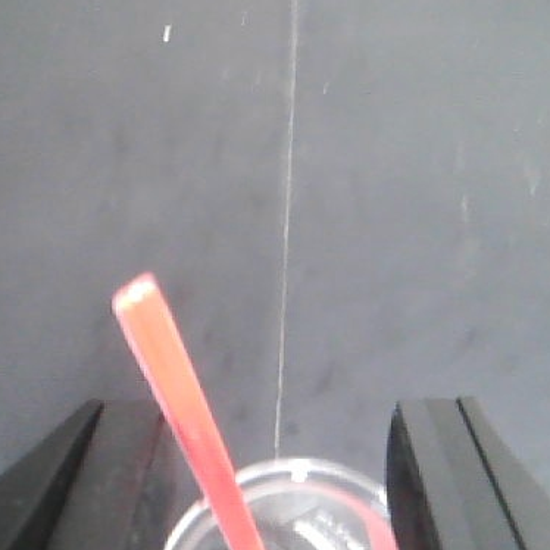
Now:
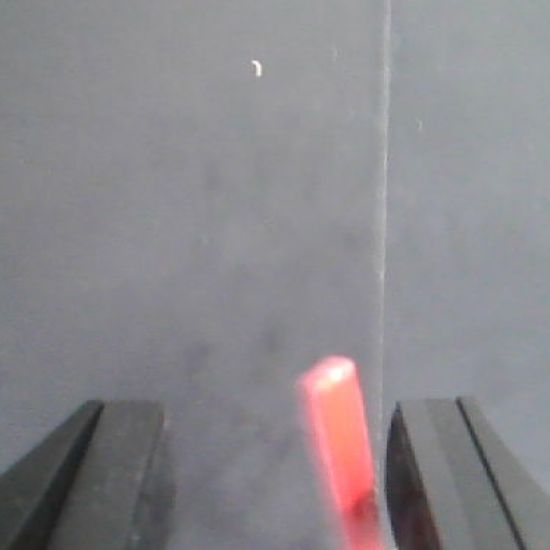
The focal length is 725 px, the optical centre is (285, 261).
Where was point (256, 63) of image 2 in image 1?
[166, 28]
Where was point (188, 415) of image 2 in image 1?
[97, 369]
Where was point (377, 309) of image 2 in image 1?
[281, 265]
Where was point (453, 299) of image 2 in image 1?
[354, 254]
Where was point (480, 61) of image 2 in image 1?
[386, 25]
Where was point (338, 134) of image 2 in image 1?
[246, 99]
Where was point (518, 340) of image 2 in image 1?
[415, 290]
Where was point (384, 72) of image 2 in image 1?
[292, 38]
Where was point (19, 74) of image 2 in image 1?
out of view
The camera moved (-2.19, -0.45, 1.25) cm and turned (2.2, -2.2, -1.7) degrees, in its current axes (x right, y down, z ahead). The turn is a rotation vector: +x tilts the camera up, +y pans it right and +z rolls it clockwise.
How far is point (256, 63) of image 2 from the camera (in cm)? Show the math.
Same point in image 1: (166, 28)
Lens distortion: small
Corrected for the turn = (166, 28) rotated by (-2.2, 2.2, 1.7) degrees = (202, 57)
Parallax in x = 202 - 256 = -54 px
Pixels from centre = 202 - 285 = -83 px
Depth = (focal length * move right - pixels from centre * move ahead) / parallax = (725 * (-2.19) - (-83) * 1.25) / (-54) = (-1587.75 - (-103.75)) / (-54) = -1484 / (-54) = 27.5 cm
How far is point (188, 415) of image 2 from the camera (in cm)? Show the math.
Same point in image 1: (97, 369)
Lens distortion: small
Corrected for the turn = (97, 369) rotated by (-2.2, 2.2, 1.7) degrees = (122, 391)
Parallax in x = 122 - 188 = -66 px
Pixels from centre = 122 - 285 = -163 px
Depth = (focal length * move right - pixels from centre * move ahead) / parallax = (725 * (-2.19) - (-163) * 1.25) / (-66) = (-1587.75 - (-203.75)) / (-66) = -1384 / (-66) = 21.0 cm
